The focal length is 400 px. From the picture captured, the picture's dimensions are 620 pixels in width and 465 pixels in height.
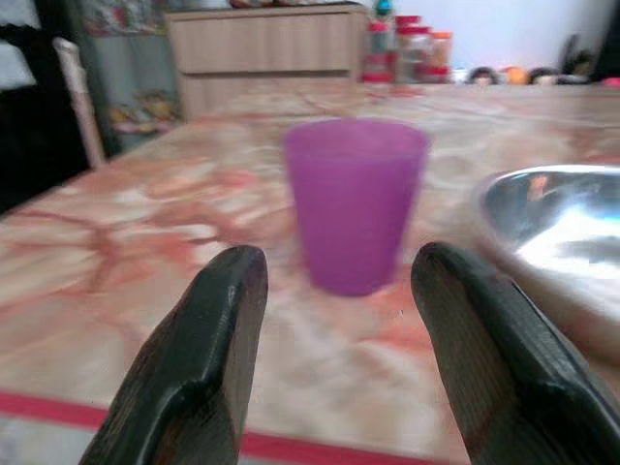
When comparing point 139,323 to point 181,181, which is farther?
point 181,181

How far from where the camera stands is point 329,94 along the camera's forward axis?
0.756 meters

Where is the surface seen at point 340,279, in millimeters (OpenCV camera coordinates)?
(15, 25, 213)

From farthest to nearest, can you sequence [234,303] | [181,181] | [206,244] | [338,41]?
[338,41] > [181,181] > [206,244] > [234,303]

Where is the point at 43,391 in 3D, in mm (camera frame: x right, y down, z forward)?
(-114, 67, 165)

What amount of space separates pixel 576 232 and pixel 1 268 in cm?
35.7

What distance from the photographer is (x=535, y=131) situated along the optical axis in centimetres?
51.9

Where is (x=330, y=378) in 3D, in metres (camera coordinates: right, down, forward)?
(0.007, 0.061, 0.166)

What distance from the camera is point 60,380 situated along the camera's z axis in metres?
0.169

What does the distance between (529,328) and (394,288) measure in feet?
0.521

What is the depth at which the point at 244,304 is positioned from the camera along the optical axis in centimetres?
7.4

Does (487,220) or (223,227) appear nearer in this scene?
(487,220)

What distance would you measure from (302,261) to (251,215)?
0.251 ft

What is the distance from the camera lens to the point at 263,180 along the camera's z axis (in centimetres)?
36.9

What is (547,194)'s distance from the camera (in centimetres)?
24.0

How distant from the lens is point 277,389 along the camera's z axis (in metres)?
0.161

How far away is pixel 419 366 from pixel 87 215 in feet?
0.892

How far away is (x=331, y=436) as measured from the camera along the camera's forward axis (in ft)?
0.470

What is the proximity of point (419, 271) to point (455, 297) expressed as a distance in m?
0.022

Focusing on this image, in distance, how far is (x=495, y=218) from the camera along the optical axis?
0.757ft

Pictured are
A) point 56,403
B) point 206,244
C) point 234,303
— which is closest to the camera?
point 234,303

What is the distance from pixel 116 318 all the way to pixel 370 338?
130mm

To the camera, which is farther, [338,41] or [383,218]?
[338,41]
